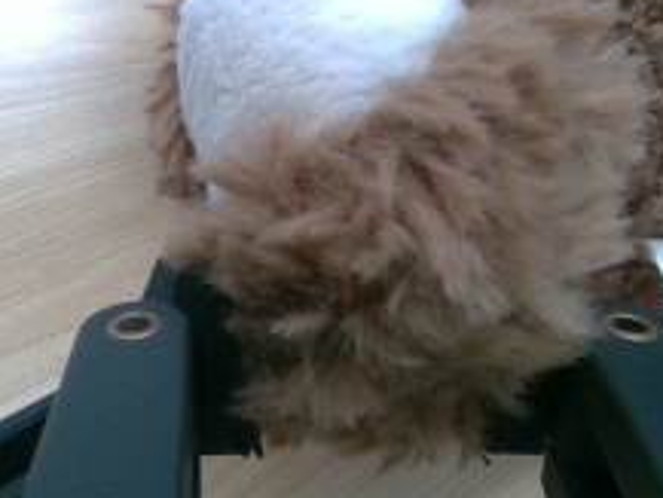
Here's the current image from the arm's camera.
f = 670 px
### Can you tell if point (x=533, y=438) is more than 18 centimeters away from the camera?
no

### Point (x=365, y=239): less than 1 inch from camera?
no

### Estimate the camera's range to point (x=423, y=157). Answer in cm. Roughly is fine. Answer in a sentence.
Point (x=423, y=157) appears at a camera distance of 7 centimeters.

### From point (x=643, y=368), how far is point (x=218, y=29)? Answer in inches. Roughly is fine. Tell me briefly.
Straight-line distance, point (x=643, y=368) to point (x=218, y=29): 3 inches.

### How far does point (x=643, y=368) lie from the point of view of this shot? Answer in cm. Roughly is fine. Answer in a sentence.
The camera is separated from point (x=643, y=368) by 7 centimeters.

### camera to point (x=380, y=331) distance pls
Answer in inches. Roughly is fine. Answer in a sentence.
From the viewpoint of this photo, point (x=380, y=331) is 3 inches away.

